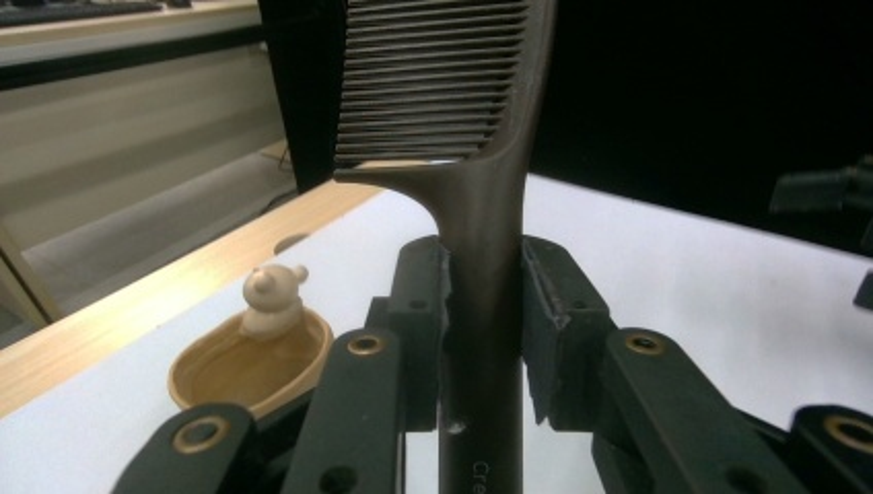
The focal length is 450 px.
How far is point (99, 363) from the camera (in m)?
0.306
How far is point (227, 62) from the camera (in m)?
1.428
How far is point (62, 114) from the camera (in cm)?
111.6
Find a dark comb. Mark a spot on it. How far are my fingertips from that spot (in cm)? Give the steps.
Where the fingertips would meet: at (474, 276), depth: about 11.4 cm
Dark comb: at (431, 48), depth: about 8.8 cm
Ahead = object depth - fingertip depth = 8.8 - 11.4 = -2.6 cm
Right of the fingertips: about -1.1 cm
Down from the fingertips: about -4.7 cm
Straight-line distance = sqrt(ahead^2 + right^2 + down^2) = sqrt((-2.6)^2 + (-1.1)^2 + (-4.7)^2) = 5.5 cm
